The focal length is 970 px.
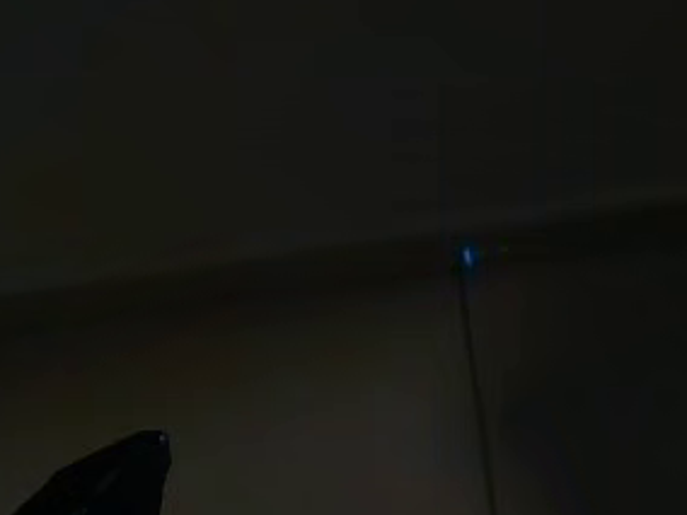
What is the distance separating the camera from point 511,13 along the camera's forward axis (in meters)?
0.411

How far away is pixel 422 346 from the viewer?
64.8 cm

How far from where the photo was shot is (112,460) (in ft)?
0.316

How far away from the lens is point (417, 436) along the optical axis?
2.084ft

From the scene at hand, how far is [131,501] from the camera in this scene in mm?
96
